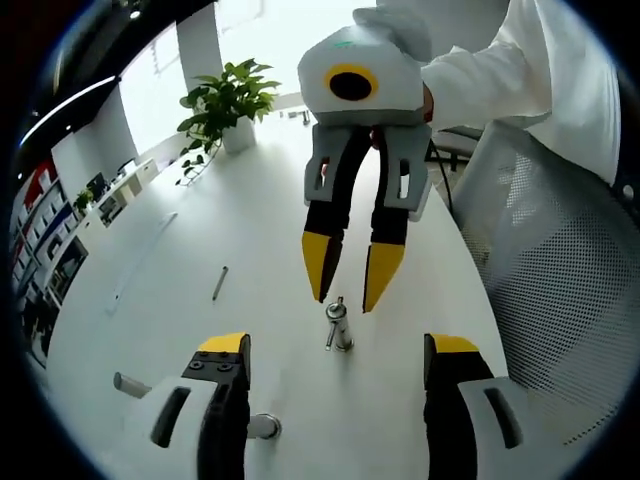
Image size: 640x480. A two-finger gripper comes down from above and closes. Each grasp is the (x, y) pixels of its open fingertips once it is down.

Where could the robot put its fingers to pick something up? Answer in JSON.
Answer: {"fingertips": [[316, 347], [359, 309]]}

